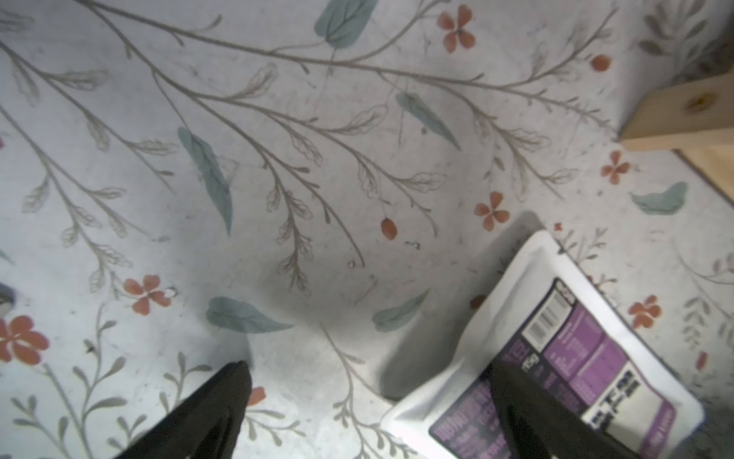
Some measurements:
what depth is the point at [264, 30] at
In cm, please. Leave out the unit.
8.2
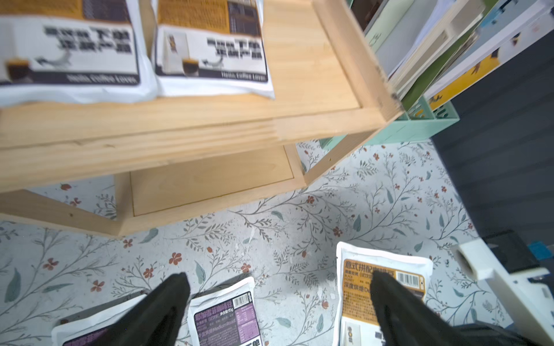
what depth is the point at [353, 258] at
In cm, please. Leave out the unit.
22.1
